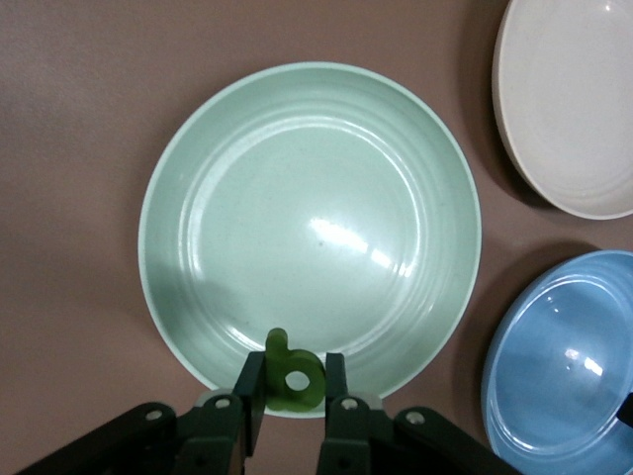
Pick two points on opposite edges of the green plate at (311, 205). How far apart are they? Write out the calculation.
True span ≈ 19.5 cm
Opposite edges: (140, 219), (481, 235)
Apparent span = √((481 - 140)² + (235 - 219)²) = 341 px
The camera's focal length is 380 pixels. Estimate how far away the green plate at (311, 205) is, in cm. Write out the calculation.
Depth = focal length · true span / apparent span = 380 · 19.5 / 341 = 21.7 cm
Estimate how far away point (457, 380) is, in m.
0.282
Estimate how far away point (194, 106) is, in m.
0.209
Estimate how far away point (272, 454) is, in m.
0.246
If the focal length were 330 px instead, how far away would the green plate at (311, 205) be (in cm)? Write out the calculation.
Depth = focal length · true span / apparent span = 330 · 19.5 / 341 = 18.9 cm
